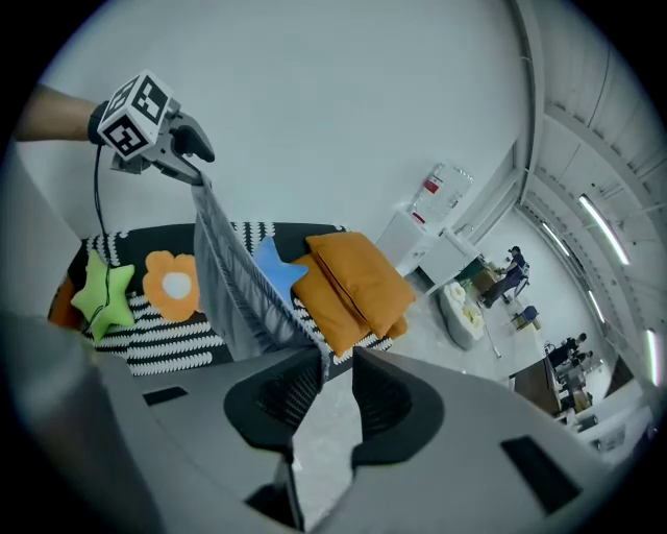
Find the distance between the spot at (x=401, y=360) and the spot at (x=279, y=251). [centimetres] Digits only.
80.3
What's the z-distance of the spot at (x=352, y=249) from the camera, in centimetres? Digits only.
77.5
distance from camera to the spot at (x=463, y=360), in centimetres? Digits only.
159.8
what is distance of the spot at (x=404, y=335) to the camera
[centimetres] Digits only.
155.4
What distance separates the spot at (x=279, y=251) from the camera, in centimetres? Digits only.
80.1
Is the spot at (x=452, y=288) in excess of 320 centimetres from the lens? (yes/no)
no
